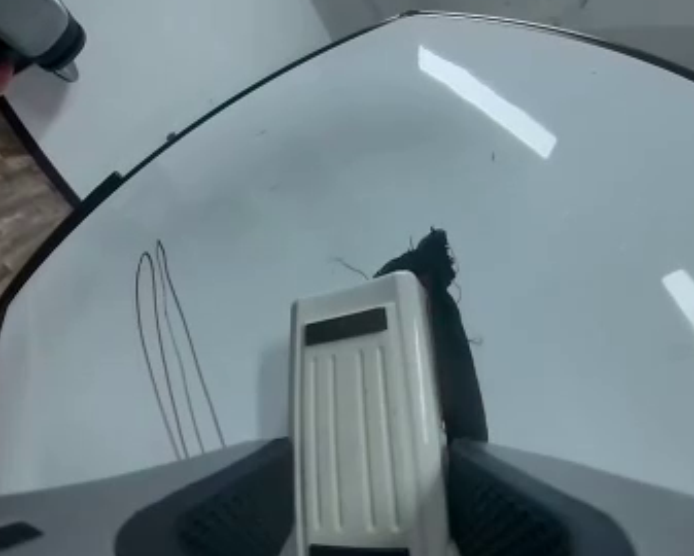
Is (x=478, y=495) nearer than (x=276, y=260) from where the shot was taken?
Yes

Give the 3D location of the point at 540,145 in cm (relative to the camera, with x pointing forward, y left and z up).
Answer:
(17.4, -12.4, 8.8)

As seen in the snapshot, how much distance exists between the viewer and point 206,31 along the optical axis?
189.8 cm

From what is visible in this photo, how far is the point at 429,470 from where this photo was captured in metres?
0.079

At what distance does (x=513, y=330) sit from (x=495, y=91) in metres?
0.216

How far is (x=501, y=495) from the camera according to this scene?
0.193 feet

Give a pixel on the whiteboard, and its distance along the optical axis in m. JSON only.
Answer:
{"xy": [631, 225], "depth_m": 0.122}

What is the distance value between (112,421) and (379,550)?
0.190 metres

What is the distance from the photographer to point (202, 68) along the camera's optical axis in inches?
78.94

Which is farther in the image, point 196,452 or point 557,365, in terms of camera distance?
point 196,452

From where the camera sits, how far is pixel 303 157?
25.3cm

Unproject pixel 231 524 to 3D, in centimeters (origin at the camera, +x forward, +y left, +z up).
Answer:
(6.0, 2.9, -5.8)

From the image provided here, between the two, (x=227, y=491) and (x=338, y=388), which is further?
(x=338, y=388)

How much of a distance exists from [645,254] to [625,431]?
86mm

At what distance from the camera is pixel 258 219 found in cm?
22.4

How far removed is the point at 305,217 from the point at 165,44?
2.652 meters

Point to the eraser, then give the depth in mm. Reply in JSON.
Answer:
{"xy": [363, 452], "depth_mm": 87}

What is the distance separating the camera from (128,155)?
2.049 metres

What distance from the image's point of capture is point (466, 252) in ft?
0.484
